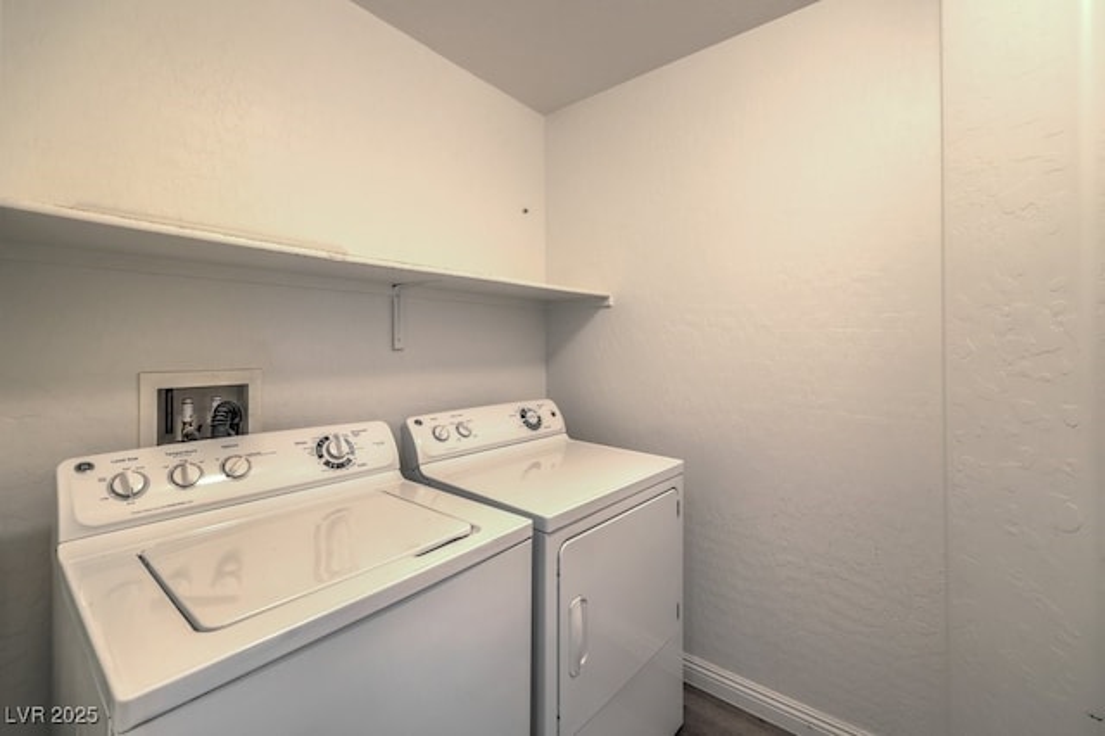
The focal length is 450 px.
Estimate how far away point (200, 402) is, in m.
1.263
